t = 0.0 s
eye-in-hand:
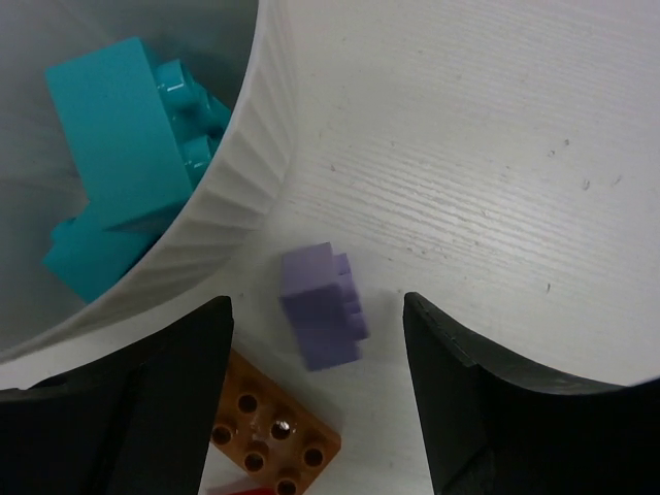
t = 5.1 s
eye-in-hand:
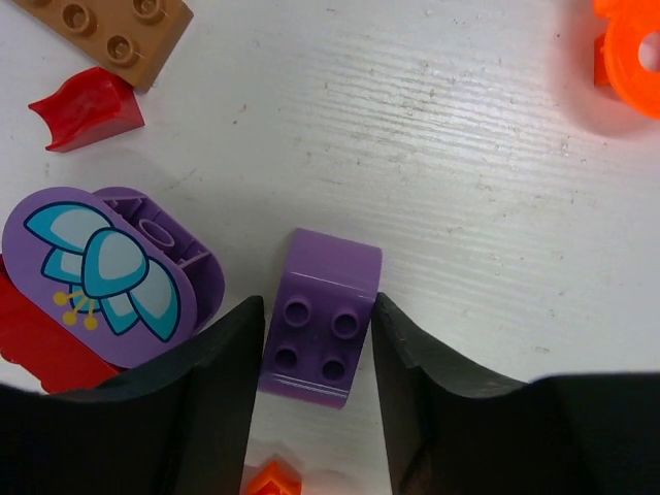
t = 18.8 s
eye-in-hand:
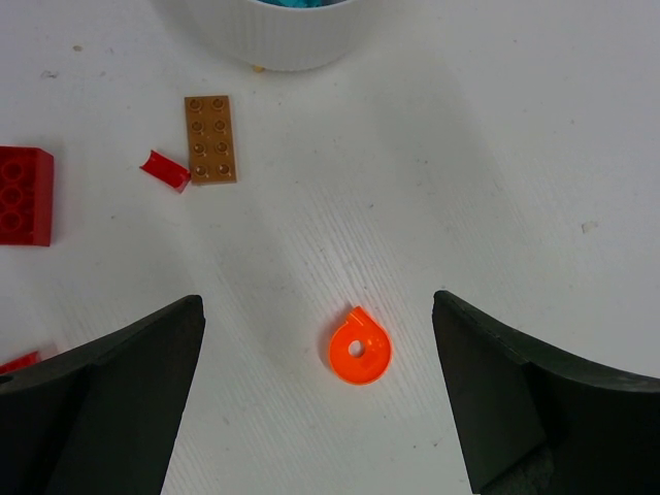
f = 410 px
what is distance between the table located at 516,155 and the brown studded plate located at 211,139 24.9 cm.
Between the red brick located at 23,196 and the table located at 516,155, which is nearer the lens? The red brick.
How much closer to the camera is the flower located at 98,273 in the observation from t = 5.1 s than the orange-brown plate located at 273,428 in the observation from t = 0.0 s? 3.8 cm.
